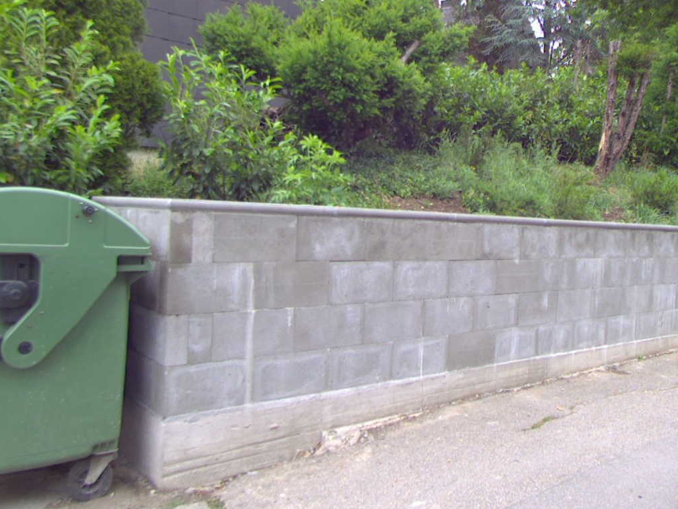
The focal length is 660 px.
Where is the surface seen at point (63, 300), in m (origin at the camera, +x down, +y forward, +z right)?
(0.19, 3.03, -1.18)

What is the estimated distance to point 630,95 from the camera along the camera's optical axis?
979 cm

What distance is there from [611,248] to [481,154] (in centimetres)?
264

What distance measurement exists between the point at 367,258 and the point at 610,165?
298 inches

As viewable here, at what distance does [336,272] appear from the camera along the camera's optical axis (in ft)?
13.1

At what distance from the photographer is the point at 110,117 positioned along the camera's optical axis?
503 cm

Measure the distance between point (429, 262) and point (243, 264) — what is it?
1.38 meters

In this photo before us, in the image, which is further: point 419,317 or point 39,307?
point 419,317

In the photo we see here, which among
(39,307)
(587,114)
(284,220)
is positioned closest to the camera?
(39,307)

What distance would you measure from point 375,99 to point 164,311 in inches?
150

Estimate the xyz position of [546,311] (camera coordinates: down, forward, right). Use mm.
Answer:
(439, 5171, 1661)

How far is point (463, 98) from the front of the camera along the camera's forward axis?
379 inches

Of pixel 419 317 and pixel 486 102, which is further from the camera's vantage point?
pixel 486 102

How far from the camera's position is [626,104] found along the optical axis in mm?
9880

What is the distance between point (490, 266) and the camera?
15.7ft

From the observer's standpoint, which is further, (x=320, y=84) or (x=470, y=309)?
(x=320, y=84)

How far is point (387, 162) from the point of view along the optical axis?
23.8ft

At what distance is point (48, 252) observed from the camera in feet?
9.81

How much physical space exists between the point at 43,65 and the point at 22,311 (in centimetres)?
230

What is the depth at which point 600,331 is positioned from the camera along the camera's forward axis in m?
5.60

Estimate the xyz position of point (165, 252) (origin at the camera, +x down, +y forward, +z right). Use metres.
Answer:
(-0.01, 3.49, -0.87)

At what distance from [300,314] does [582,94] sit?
937 cm

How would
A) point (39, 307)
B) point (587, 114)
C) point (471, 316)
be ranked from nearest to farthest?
point (39, 307)
point (471, 316)
point (587, 114)
